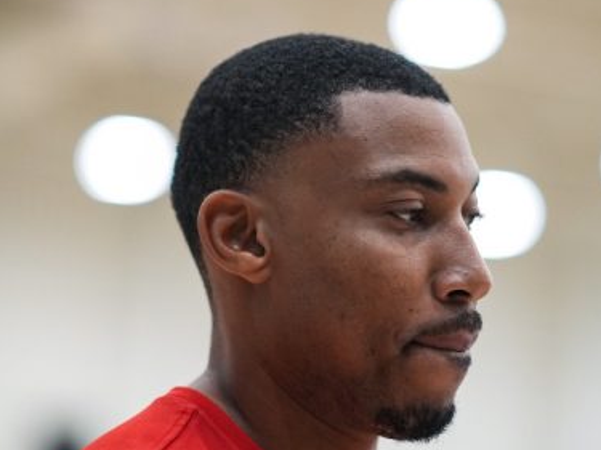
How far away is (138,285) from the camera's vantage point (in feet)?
13.8

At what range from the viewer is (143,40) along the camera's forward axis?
13.7ft

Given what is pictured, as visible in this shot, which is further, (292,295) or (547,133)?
(547,133)

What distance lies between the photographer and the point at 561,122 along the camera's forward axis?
4.81m

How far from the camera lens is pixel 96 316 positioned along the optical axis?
411cm

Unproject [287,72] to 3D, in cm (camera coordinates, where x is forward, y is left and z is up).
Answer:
(140, 1, 16)

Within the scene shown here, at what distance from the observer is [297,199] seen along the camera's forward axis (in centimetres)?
131

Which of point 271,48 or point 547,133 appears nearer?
point 271,48

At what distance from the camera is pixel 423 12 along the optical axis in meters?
4.25

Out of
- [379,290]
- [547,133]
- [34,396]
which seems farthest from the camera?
[547,133]

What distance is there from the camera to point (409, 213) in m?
1.30

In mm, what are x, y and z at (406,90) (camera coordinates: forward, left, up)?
(1377, -111, 141)

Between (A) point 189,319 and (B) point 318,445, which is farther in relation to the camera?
(A) point 189,319

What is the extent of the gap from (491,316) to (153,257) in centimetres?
123

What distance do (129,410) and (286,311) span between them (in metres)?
2.89

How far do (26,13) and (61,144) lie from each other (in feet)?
1.40

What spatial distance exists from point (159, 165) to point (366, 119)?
3.01 meters

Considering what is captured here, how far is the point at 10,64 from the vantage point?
4.02m

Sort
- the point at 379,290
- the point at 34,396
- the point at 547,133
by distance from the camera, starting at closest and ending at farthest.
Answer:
the point at 379,290 → the point at 34,396 → the point at 547,133

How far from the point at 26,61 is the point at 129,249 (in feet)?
2.19

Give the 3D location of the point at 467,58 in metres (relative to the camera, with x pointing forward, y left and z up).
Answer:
(4.51, -0.57, 0.57)

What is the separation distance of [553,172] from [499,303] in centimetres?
55

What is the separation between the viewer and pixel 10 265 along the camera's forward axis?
158 inches
